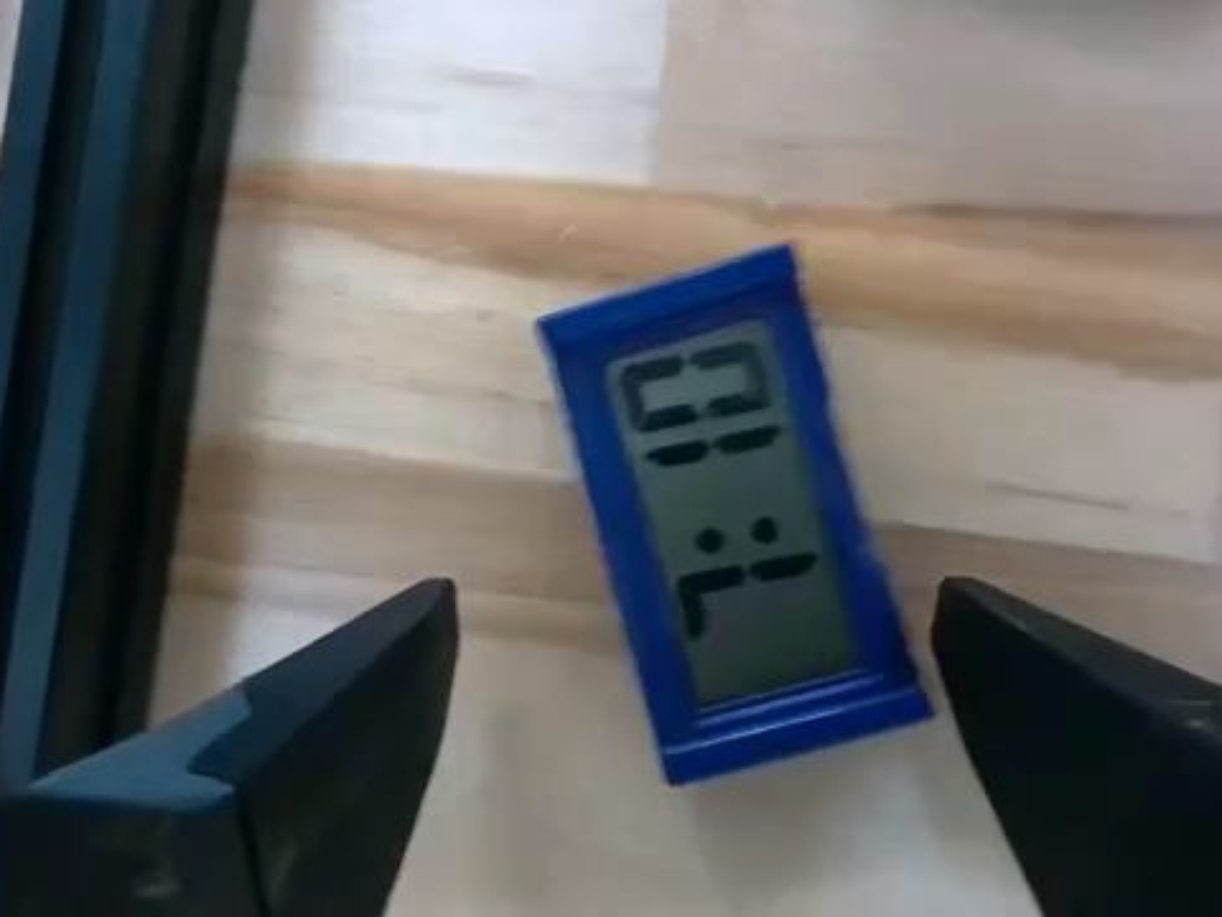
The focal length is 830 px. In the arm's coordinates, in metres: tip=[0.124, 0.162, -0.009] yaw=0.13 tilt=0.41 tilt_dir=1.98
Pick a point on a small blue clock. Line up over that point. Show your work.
Small blue clock: pixel (734, 546)
Going straight down, the gripper lands at: (702, 609)
Error right in the picture ≈ 0.004 m
Error up in the picture ≈ 0.009 m
Picture right, in the arm's axes = (cos(yaw), sin(yaw)) = (cos(0.13), sin(0.13)) = (0.992, 0.130)
Picture up, in the arm's axes = (-sin(yaw), cos(yaw)) = (-0.130, 0.992)
Move = error right · picture right + error up · picture up = 0.004 · (0.992, 0.130) + 0.009 · (-0.130, 0.992) = (0.003, 0.009) m
Target = tip + move = (0.124, 0.162) + (0.003, 0.009) = (0.127, 0.171) m
Distance to move = √(0.003² + 0.009²) = 0.009 m
Lined up before moving (within 0.02 m)? 0.009 < 0.02, so yes
